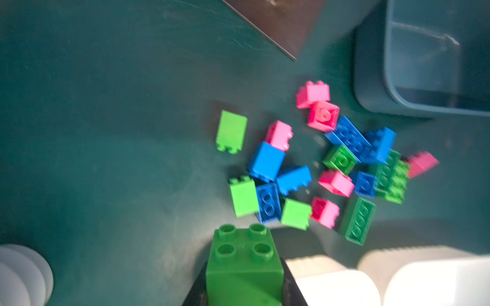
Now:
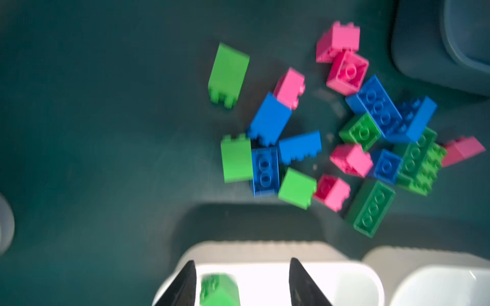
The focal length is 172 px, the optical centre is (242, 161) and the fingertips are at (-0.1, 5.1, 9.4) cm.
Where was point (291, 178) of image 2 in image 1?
[290, 206]
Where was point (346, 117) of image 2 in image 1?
[327, 147]
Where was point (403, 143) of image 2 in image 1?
[375, 164]
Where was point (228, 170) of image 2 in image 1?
[239, 208]
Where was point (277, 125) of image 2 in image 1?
[274, 165]
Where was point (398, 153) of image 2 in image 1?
[372, 172]
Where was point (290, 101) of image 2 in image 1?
[282, 145]
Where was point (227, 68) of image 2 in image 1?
[230, 128]
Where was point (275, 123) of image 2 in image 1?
[272, 164]
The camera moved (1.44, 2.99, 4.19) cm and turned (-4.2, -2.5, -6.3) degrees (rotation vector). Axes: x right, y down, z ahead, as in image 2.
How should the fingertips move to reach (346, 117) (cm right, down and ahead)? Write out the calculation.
Match in image 1: (327, 147)
Lens distortion: small
Corrected for the turn = (327, 147) rotated by (4.2, 2.5, 6.3) degrees = (339, 144)
Disparity in y = 144 - 117 = 27 px
Pixels from centre = 144 - 161 = -17 px
Depth = (focal length * move down - pixels from centre * move ahead) / disparity = (172 * 2.99 - (-17) * 4.19) / 27 = (514.28 - (-71.23)) / 27 = 585.51 / 27 = 21.7 cm
Right of the camera: about 13.2 cm
Down from the camera: about -5.2 cm
From the fingertips = (right, down, depth) - fingertips = (13.2, -5.2, 21.7) - (-0.1, 5.1, 9.4) = (13.3, -10.3, 12.3) cm
Would the fingertips close on that exact spot? no
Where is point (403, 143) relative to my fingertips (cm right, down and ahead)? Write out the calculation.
Match in image 1: (375, 164)
Lens distortion: small, but non-square pixels can throw off triangulation
Depth: about 22.4 cm
Right of the camera: about 21.1 cm
Down from the camera: about -2.2 cm
From the fingertips = (right, down, depth) - fingertips = (21.1, -2.2, 22.4) - (-0.1, 5.1, 9.4) = (21.2, -7.3, 13.0) cm
Would the fingertips close on that exact spot? no
